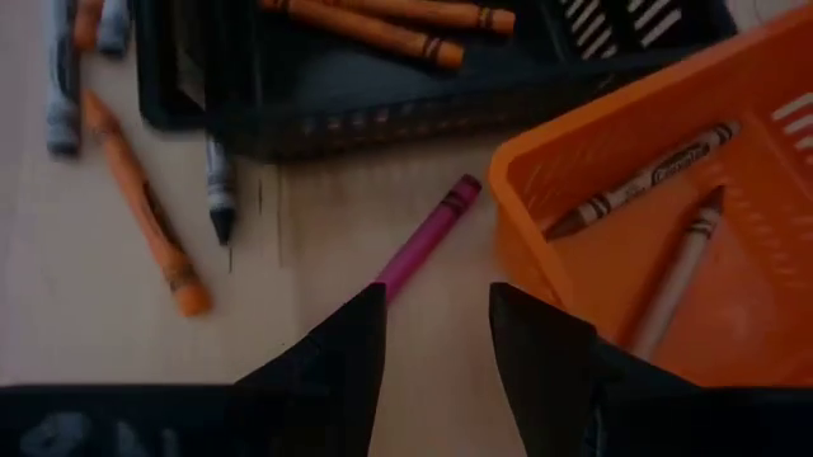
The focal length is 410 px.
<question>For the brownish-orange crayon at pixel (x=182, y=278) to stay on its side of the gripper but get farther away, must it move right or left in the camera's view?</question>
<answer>left</answer>
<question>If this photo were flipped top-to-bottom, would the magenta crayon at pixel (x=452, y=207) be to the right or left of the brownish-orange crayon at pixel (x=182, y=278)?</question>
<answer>right</answer>
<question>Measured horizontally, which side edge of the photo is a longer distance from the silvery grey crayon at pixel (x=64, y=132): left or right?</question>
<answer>right</answer>
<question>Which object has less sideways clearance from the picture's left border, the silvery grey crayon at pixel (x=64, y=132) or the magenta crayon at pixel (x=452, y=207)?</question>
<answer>the silvery grey crayon</answer>
